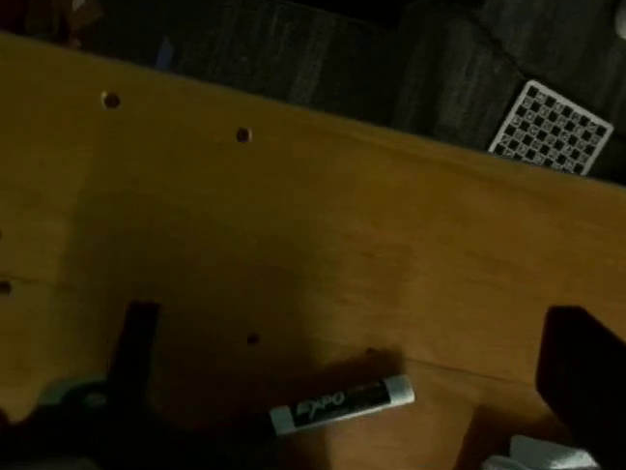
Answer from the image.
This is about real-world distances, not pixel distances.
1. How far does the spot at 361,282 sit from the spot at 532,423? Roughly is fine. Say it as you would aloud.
sixteen centimetres
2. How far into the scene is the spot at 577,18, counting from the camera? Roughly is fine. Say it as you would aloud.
one hundred forty-three centimetres
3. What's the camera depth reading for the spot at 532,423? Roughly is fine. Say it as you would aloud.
fifty-one centimetres
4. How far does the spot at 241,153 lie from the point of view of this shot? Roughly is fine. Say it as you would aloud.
forty-three centimetres
